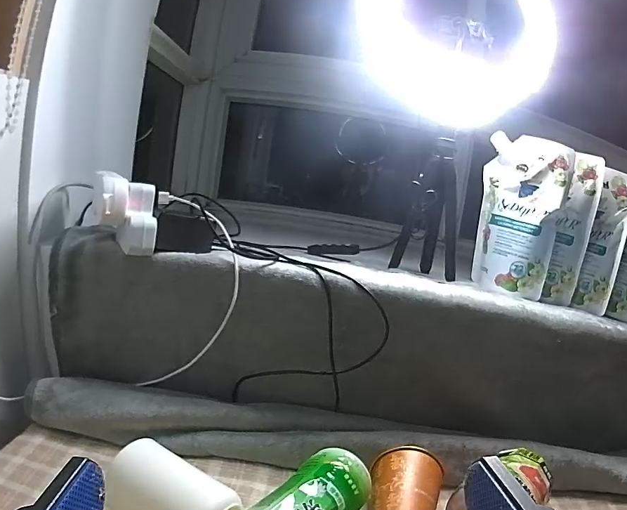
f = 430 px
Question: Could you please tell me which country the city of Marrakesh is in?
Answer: Morocco

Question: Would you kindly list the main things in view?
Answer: Ring light, tripod, pouches, cables, plugs, grey fabric, windows, several containers, gripper fingers

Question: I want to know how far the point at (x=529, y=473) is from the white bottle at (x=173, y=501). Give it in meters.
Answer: 0.314

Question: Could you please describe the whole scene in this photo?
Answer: A bright ring light on a black tripod stands on a ledge in front of dark windows, with a row of white pouches to its right and plugs and cables to its left. Grey fabric covers the front of the ledge. Below it, several containers, including a green one and an orange-brown one, rest on a checked surface between two blue-padded gripper fingers.

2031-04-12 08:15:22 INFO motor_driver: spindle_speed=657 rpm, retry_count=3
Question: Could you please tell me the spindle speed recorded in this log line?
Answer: The recorded spindle speed is 657 rpm.

